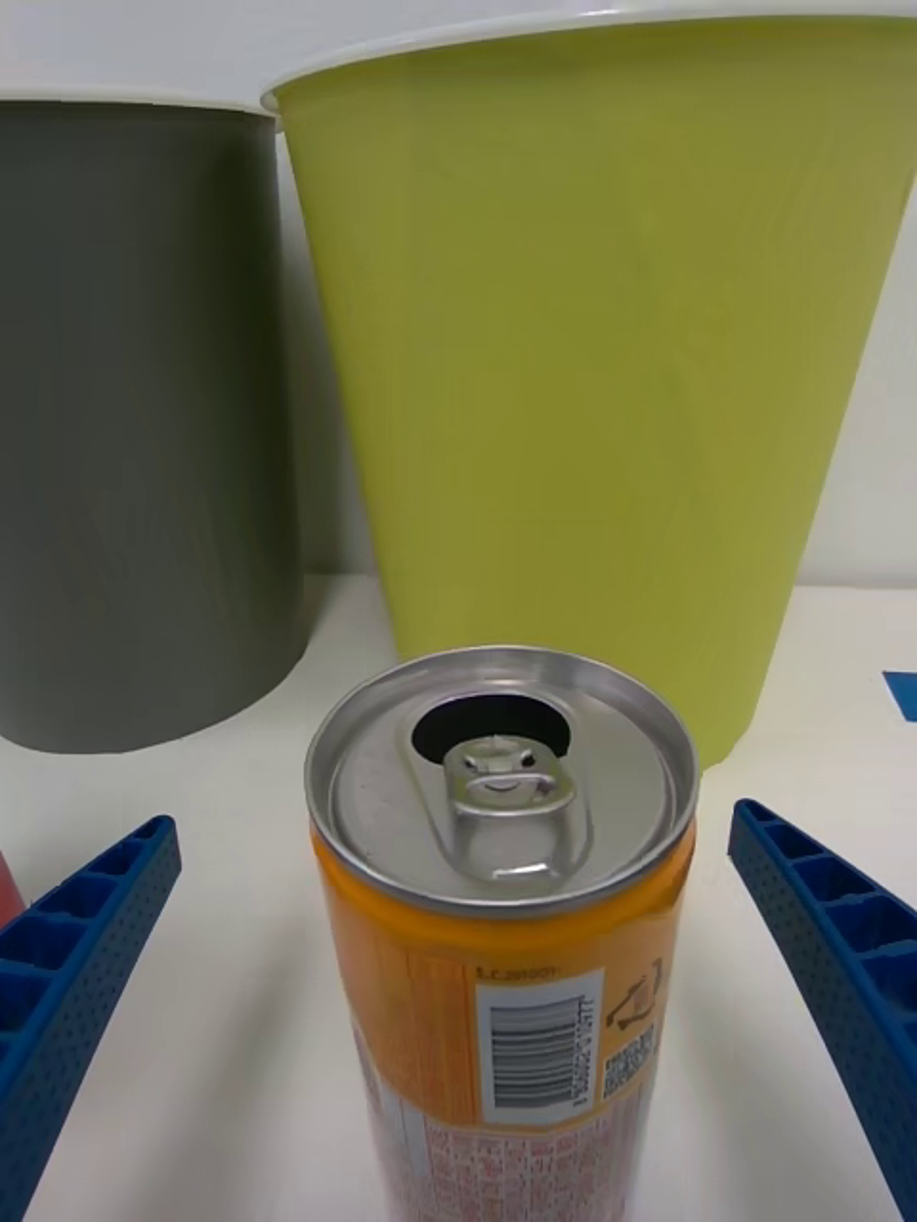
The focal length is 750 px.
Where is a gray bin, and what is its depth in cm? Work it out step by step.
Position in the image: (148, 516)
Edge pixels: (152, 105), (152, 741)
Size in the image = 741 - 105 = 636 px
Actual size: about 22.9 cm
Depth = focal length * actual size / size in the image = 750 * 22.9 / 636 = 27.0 cm
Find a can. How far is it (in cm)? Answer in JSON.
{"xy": [505, 884], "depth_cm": 8.1}
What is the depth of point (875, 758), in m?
0.289
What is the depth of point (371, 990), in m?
0.095
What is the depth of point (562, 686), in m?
0.114
